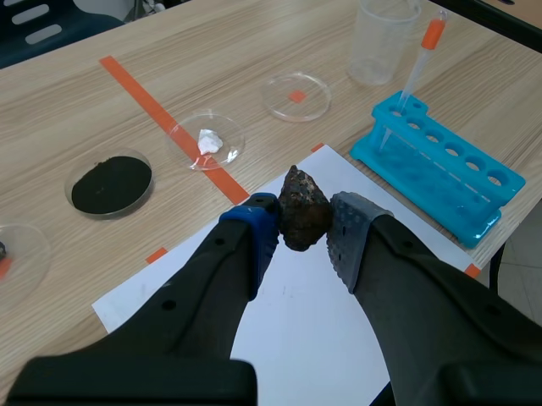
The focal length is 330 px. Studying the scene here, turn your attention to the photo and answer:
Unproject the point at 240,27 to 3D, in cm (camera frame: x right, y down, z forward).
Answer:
(-5.3, -28.6, 51.9)

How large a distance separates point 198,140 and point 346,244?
0.285 meters

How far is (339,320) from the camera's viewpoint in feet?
0.926

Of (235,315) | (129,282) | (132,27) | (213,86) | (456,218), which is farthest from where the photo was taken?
(132,27)

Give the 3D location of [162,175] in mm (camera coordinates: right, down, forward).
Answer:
(-119, -36, 356)

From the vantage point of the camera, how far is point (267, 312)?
0.283 metres

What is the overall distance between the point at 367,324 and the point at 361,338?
1.3 centimetres

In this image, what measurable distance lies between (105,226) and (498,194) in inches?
13.91

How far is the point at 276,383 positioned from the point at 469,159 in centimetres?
25.4

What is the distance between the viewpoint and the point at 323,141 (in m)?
0.395

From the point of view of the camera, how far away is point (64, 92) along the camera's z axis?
0.417 meters

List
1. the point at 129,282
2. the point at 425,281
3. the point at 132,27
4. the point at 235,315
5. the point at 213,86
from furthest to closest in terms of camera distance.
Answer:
1. the point at 132,27
2. the point at 213,86
3. the point at 129,282
4. the point at 235,315
5. the point at 425,281

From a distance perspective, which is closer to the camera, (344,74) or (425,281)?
(425,281)

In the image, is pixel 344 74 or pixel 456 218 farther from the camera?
pixel 344 74

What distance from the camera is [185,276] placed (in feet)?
0.287

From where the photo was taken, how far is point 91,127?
1.273 ft

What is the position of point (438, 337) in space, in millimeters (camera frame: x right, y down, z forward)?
(41, 32, 82)

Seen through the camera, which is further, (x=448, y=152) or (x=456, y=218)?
(x=456, y=218)

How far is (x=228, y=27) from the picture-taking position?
517mm

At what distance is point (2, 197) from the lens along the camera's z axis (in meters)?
0.330

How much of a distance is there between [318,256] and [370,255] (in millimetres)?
202

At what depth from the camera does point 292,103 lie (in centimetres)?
42.8

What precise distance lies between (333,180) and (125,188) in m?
0.217
